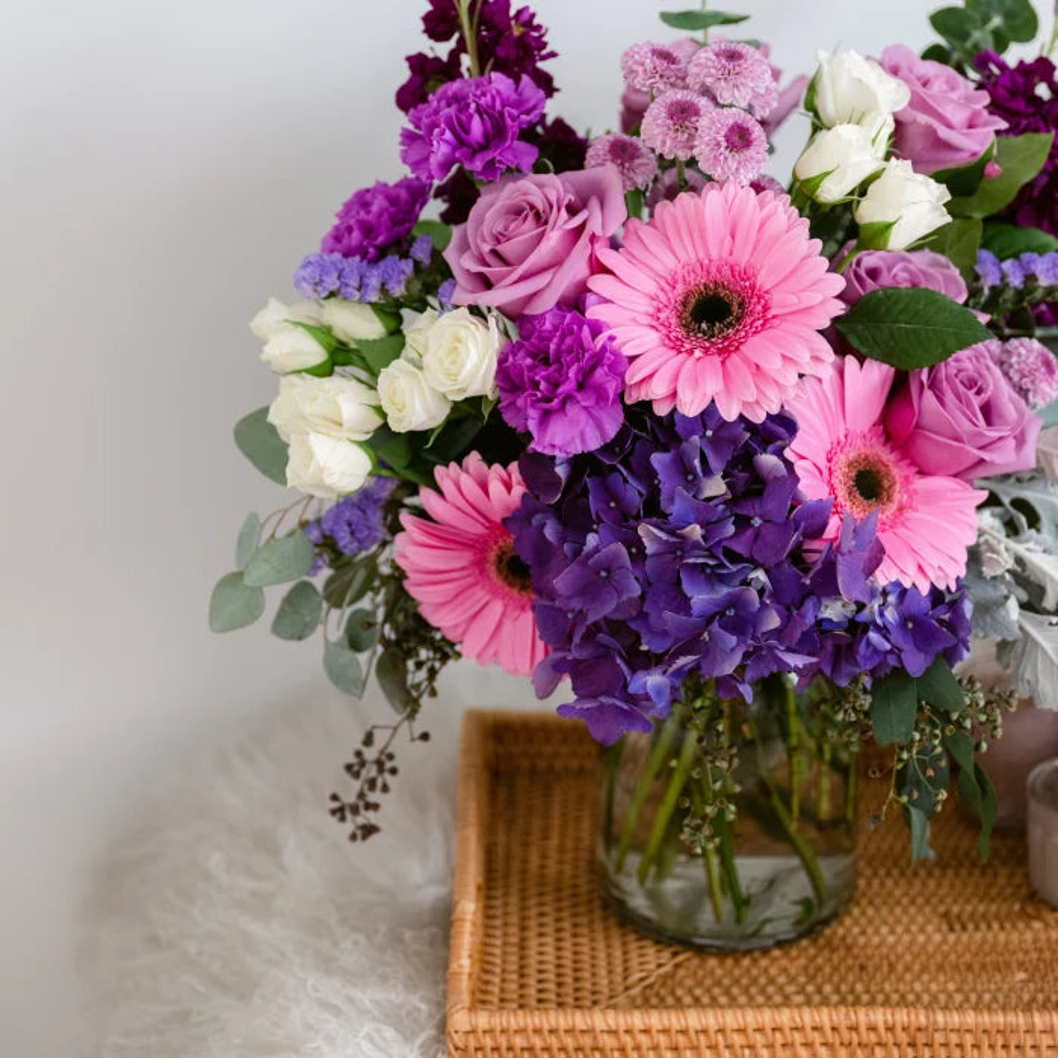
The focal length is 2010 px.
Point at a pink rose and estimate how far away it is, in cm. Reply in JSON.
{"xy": [535, 239], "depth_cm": 82.2}
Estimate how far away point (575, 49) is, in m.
1.15
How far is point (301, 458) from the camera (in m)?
0.85
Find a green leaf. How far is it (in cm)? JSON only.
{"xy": [910, 327], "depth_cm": 84.0}
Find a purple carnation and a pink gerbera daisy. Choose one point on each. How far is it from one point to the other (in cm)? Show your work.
Purple carnation: at (563, 383), depth ≈ 80.5 cm
Pink gerbera daisy: at (718, 301), depth ≈ 83.1 cm
Offset in the image plane ≈ 7.4 cm
Depth offset = 83.1 - 80.5 = 2.6 cm
Distance = √(offset in the image plane² + depth offset²) = √(7.4² + 2.6²) = 7.8 cm
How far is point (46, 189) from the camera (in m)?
1.14
